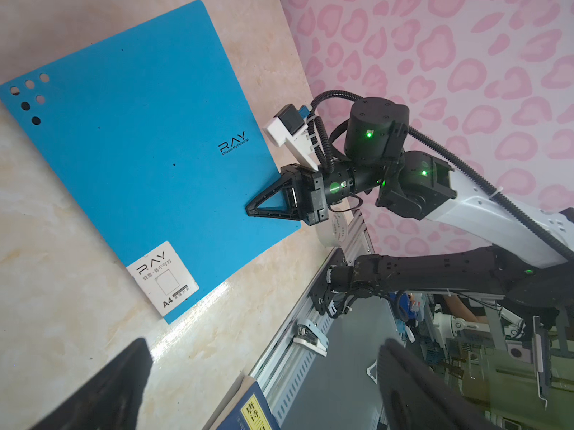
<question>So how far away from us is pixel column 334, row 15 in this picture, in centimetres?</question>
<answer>It's roughly 70.0 centimetres from the lens.</answer>
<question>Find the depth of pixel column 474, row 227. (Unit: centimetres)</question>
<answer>That's 35.4 centimetres.</answer>
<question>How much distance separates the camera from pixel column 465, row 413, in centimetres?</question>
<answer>About 6.4 centimetres from the camera.</answer>
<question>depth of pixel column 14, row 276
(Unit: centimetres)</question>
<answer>Looks like 21.7 centimetres.</answer>
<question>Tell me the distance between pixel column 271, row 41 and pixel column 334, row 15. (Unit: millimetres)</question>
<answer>Roughly 216 millimetres in a straight line.</answer>
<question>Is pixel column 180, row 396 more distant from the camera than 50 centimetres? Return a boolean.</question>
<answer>False</answer>
